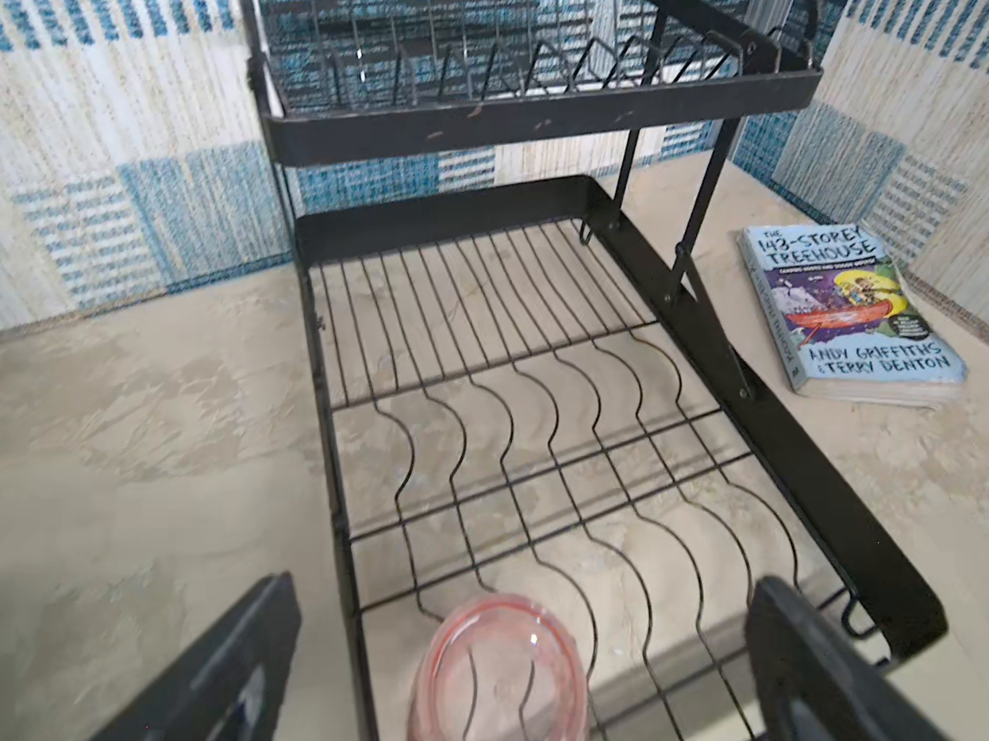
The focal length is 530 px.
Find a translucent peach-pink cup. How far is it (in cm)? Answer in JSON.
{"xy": [496, 697], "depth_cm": 18.8}
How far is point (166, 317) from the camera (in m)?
0.44
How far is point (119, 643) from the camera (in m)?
0.28
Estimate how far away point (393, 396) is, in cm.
39.9
